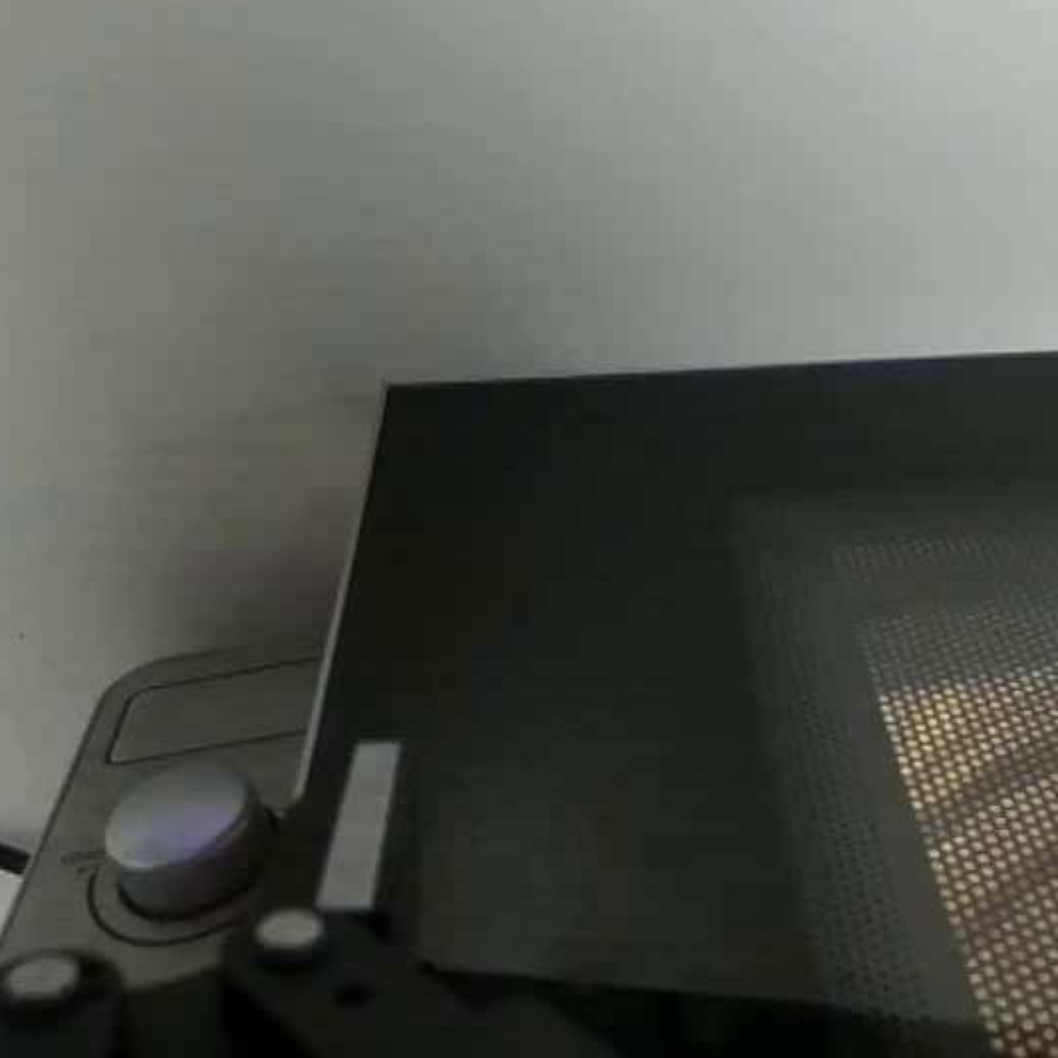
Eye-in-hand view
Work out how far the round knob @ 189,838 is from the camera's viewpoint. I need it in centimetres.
The camera is 25.8 centimetres from the round knob @ 189,838.
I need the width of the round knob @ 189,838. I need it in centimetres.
The round knob @ 189,838: about 3.0 centimetres.
